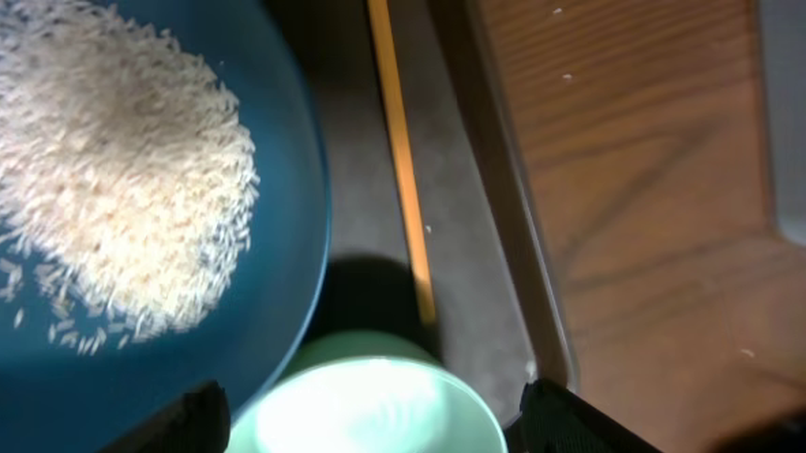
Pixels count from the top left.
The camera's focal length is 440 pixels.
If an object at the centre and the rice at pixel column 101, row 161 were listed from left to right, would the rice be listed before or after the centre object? before
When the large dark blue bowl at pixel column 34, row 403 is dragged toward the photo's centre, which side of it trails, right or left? left
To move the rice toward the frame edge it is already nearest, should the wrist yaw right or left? right
